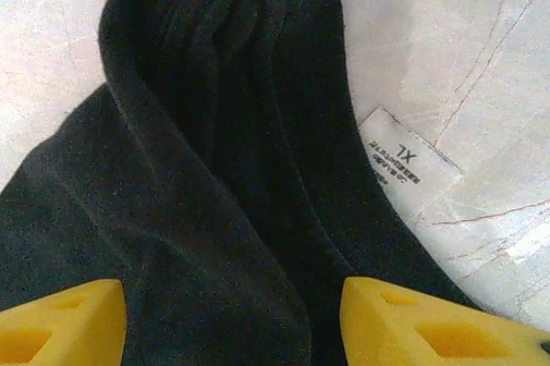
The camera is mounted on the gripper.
the cloth located at <209, 181> lateral offset from jaws: 6 mm to the left.
the small white tag located at <412, 171> lateral offset from jaws: 52 mm to the right.
depth to the cloth located at <209, 181>: 113 mm.
